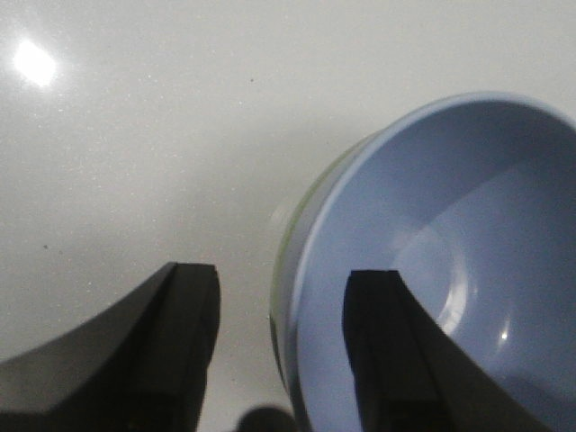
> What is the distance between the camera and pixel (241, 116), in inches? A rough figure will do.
Looks like 8 in.
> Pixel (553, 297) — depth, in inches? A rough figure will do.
About 7 in.
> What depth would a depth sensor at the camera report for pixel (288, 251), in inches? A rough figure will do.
Estimated at 6 in.
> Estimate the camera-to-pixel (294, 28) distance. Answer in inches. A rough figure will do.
Maybe 8 in.
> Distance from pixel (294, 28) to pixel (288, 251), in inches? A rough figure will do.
Roughly 4 in in a straight line.
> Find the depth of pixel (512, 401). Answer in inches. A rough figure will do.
3 in from the camera.
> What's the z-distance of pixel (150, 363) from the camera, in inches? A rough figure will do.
Roughly 3 in.
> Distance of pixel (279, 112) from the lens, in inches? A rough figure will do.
8 in or so.
